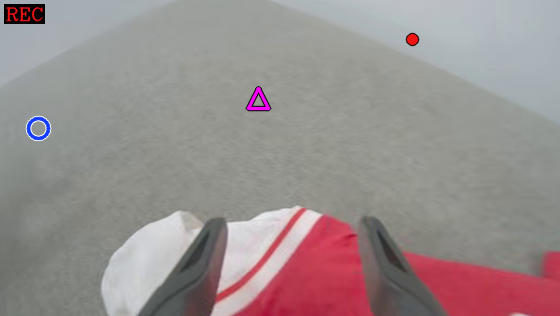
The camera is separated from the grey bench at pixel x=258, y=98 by 312 mm.
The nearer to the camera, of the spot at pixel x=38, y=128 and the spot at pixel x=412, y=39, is the spot at pixel x=38, y=128.
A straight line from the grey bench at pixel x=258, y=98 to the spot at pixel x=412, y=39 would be 278 mm long.
